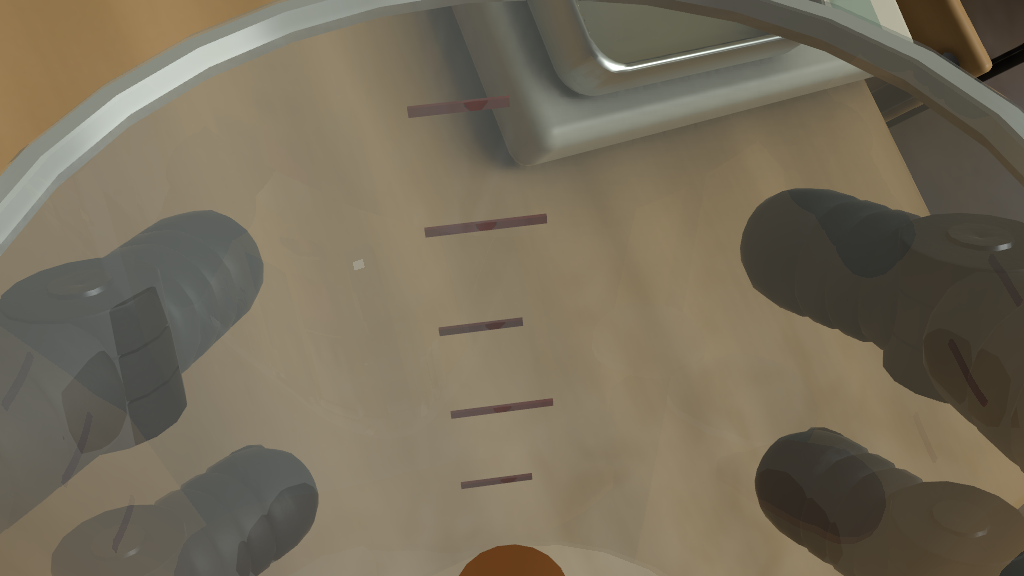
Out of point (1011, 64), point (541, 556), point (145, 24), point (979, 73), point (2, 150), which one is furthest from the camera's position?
point (1011, 64)

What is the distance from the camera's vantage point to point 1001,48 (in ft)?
7.720

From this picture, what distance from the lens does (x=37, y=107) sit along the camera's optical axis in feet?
0.764

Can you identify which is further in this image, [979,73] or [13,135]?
[979,73]

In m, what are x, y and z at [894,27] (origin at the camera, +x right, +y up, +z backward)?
(0.141, 0.096, -0.360)

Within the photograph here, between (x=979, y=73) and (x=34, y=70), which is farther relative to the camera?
(x=979, y=73)

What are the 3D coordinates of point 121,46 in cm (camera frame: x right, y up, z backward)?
(-9.8, 6.1, -24.6)

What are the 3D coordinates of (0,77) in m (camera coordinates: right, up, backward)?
(-0.120, 0.049, -0.231)

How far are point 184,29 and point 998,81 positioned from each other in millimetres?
2433

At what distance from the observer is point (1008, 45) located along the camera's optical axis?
237.1 cm

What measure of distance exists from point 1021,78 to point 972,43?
5.841ft

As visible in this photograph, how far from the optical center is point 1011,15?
7.911 ft

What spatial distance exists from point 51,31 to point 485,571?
0.170m

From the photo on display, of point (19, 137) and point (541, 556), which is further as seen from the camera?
point (19, 137)

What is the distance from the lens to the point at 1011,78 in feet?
7.679

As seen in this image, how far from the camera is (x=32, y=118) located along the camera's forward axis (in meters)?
0.232

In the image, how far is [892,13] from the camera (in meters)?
0.362

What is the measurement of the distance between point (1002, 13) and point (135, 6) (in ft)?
8.446

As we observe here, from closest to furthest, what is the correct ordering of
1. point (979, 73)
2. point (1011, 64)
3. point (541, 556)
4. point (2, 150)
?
point (541, 556), point (2, 150), point (979, 73), point (1011, 64)

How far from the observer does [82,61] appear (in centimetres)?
24.1

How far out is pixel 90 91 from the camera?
0.240m

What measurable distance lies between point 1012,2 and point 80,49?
2.649 metres
